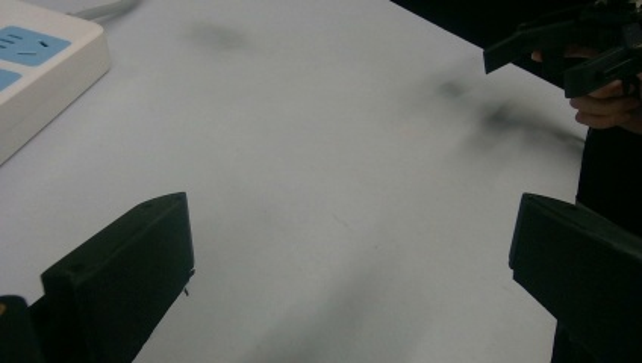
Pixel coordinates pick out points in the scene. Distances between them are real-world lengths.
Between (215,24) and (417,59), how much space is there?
243mm

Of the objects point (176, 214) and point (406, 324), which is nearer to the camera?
point (176, 214)

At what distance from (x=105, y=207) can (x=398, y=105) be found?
0.846 feet

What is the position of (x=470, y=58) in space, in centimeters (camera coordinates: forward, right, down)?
(47.6, 21.7, -18.0)

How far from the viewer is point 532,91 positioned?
0.450 m

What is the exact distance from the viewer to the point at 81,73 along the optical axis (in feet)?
0.657

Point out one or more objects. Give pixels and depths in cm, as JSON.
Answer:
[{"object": "strip", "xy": [38, 68], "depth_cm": 17.2}]

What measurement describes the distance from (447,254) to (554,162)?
21.2 centimetres

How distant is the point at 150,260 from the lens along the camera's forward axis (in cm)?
7.1

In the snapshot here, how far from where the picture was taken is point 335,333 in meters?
0.152

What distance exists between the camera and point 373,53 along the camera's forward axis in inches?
15.34

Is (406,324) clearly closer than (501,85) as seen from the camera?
Yes

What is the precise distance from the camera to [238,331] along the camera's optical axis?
0.464ft

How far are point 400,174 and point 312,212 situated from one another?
0.278ft

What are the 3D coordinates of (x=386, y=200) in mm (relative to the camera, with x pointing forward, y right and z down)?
(224, 45, 13)

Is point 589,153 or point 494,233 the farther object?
point 589,153

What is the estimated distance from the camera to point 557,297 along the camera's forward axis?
0.223 ft

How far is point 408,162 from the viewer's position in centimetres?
26.1
